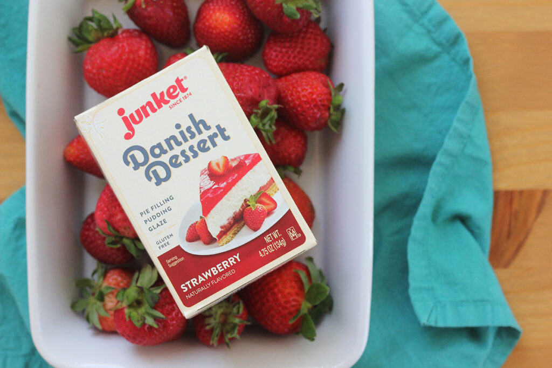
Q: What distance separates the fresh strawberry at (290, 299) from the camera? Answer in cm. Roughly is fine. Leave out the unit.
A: 39
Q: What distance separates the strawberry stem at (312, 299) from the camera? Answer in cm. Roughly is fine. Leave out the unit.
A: 39
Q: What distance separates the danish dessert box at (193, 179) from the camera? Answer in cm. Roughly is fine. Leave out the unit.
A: 34
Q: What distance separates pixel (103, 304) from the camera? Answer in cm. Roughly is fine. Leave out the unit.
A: 40
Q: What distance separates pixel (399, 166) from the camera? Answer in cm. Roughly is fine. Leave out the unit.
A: 45
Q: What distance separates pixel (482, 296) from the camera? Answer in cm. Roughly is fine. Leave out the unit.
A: 44
